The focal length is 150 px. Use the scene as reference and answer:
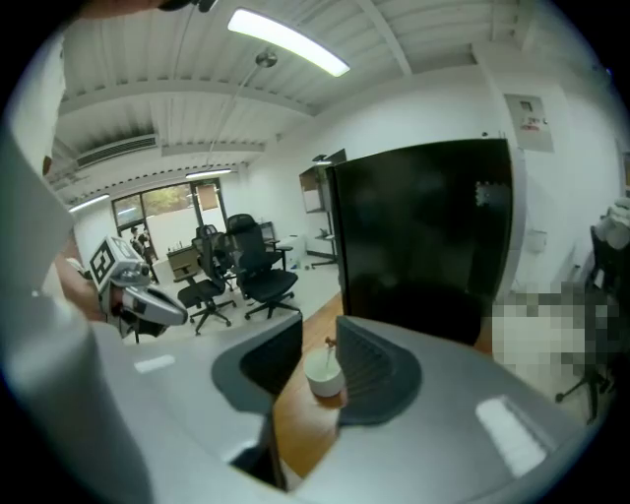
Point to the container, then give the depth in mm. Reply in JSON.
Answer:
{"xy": [324, 377], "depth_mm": 232}

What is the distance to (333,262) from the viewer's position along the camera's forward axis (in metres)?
2.52

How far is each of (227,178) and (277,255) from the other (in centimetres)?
398.0

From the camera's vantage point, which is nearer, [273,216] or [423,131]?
[423,131]

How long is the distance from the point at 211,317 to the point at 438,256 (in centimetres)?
231.1

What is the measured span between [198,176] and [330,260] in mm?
4365

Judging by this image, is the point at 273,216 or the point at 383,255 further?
the point at 273,216

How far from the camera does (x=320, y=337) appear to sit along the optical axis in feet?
1.42

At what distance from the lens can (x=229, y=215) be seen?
456.7 centimetres

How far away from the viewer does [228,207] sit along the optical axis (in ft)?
14.75

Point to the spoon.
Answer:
[330, 347]

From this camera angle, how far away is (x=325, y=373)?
9.42 inches

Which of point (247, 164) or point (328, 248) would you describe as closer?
point (328, 248)

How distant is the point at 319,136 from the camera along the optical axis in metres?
2.23

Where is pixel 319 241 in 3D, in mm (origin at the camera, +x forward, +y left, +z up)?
(2920, -39, 122)

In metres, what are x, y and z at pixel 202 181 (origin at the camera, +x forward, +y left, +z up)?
(3.878, 3.759, 2.163)

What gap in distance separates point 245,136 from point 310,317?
382.8 centimetres

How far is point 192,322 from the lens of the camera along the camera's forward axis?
150.6 cm

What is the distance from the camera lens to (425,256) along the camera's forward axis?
24.4 centimetres
